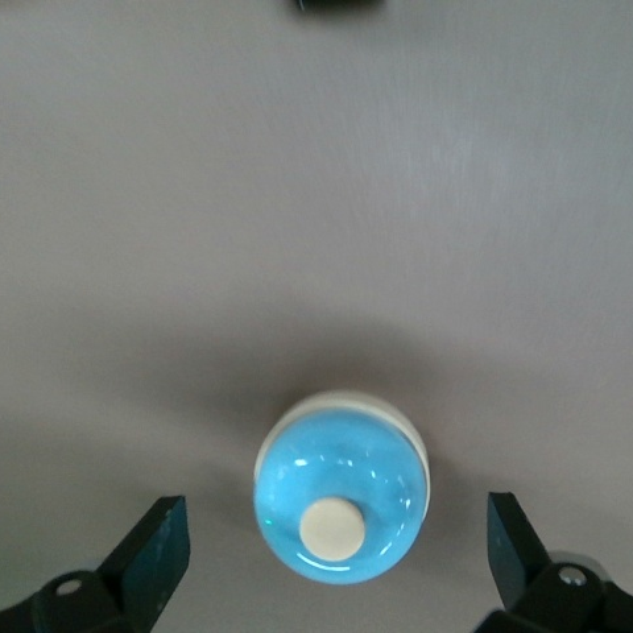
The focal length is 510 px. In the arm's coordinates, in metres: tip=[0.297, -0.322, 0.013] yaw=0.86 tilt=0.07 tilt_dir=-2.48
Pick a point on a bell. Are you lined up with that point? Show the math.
Bell: at (339, 487)
Where the gripper would land: (337, 504)
Error right in the picture: about 0.003 m
Error up in the picture: about 0.010 m
Picture right, in the arm's axes = (cos(yaw), sin(yaw)) = (cos(0.86), sin(0.86)) = (0.652, 0.758)
Picture up, in the arm's axes = (-sin(yaw), cos(yaw)) = (-0.758, 0.652)
Move = error right * picture right + error up * picture up = 0.003 * (0.652, 0.758) + 0.010 * (-0.758, 0.652) = (-0.006, 0.009) m
New position = tip + move = (0.297, -0.322) + (-0.006, 0.009) = (0.291, -0.313) m
Distance to move = sqrt((-0.006)^2 + 0.009^2) = 0.011 m
Lined up (within 0.02 m)? 0.011 < 0.02, so yes
